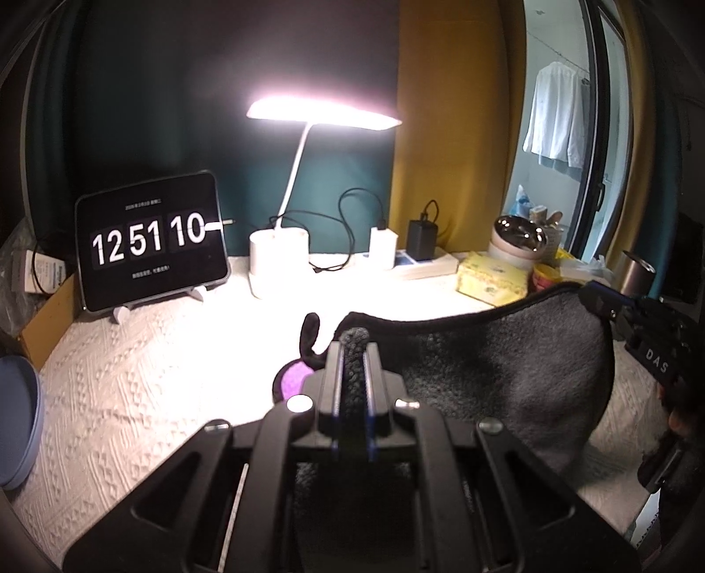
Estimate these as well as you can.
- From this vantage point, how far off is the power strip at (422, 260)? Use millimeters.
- 475 millimeters
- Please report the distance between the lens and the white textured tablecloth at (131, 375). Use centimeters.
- 21.3 centimeters
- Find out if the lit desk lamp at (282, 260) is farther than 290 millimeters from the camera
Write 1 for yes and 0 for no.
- 1
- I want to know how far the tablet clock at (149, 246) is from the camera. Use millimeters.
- 315 millimeters
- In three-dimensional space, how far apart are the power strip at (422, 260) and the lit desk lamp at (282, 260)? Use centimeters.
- 24.6 centimeters
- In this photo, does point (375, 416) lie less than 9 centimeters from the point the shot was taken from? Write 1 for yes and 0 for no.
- 1
